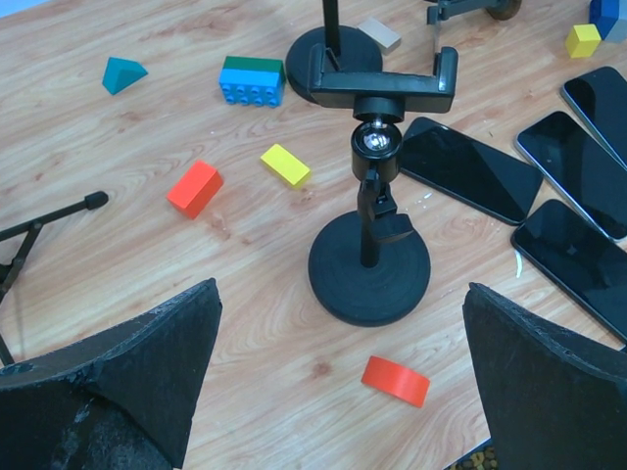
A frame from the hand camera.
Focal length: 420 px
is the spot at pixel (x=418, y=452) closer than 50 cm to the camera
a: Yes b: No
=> a
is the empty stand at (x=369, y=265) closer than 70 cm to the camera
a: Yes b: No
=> a
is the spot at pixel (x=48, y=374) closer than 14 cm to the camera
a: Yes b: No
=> a
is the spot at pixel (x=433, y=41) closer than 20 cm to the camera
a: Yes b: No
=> b
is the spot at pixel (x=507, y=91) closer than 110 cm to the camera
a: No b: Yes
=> b
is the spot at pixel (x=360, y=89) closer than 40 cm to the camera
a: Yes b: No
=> a
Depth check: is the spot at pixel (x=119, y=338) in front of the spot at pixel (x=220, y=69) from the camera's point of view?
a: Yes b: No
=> a
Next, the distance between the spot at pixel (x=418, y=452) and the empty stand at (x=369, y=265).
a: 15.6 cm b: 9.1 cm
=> a
